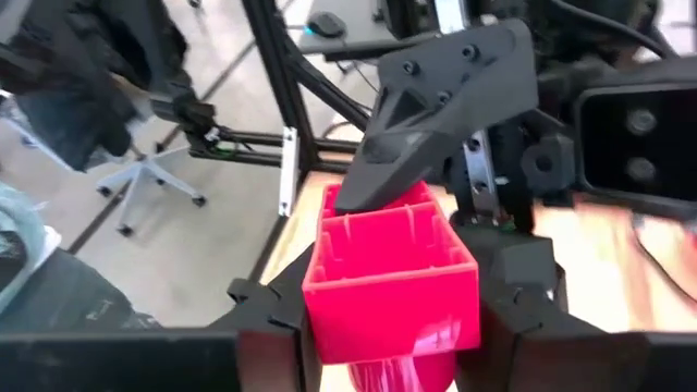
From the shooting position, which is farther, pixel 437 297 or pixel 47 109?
pixel 47 109

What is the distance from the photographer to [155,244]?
1.719m

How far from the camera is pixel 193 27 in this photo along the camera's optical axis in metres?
3.290

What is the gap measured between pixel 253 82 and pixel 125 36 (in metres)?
1.332

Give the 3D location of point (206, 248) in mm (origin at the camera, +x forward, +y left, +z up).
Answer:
(1658, 667, -240)

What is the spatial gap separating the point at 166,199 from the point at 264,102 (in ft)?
3.005

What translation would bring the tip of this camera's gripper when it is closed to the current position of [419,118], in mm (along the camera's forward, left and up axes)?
(16, -15, 47)

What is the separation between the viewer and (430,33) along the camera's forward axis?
16.2 cm

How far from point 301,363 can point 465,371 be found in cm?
3.9

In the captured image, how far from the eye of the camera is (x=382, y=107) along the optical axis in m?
0.140

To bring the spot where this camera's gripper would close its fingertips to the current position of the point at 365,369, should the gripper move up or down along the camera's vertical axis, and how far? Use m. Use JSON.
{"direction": "down", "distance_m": 0.020}

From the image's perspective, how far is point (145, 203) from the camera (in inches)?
75.24

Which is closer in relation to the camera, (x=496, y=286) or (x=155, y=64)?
(x=496, y=286)

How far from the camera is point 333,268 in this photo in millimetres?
90

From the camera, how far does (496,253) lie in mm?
141

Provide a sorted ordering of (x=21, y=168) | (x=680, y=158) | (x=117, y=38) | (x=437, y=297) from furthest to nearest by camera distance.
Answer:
(x=21, y=168)
(x=117, y=38)
(x=680, y=158)
(x=437, y=297)

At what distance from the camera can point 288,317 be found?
6.2 centimetres

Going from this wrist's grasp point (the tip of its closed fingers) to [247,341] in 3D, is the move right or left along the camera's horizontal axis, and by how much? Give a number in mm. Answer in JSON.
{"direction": "left", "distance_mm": 22}

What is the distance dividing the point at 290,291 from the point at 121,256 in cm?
198.1

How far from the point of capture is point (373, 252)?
0.304 ft

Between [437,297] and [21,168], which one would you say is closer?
[437,297]

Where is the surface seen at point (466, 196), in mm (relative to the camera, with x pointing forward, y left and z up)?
(174, -58, 1)

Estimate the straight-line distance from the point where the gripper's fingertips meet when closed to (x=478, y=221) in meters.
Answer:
0.075

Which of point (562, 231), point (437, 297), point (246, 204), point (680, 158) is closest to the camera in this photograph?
point (437, 297)

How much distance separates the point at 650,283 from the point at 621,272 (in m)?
0.033

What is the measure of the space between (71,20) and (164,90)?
822 mm

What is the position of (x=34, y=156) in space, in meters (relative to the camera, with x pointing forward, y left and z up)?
(2.360, 2.113, 0.278)
